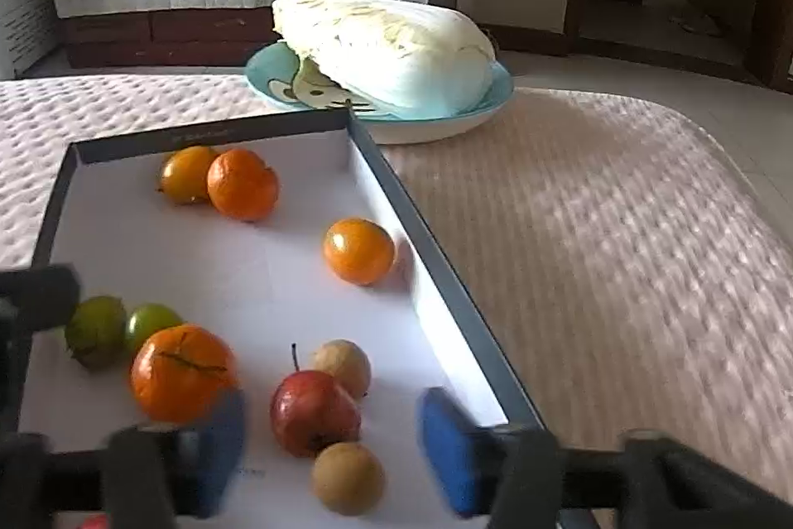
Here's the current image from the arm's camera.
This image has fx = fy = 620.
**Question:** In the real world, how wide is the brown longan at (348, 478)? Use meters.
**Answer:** 0.022

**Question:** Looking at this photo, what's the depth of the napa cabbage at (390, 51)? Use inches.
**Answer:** 15.7

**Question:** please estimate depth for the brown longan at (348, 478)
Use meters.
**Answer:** 0.170

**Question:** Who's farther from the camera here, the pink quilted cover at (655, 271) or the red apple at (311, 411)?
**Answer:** pink quilted cover

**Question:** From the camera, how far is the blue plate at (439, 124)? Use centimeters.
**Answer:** 39.6

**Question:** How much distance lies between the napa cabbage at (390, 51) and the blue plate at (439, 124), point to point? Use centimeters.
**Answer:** 6.0

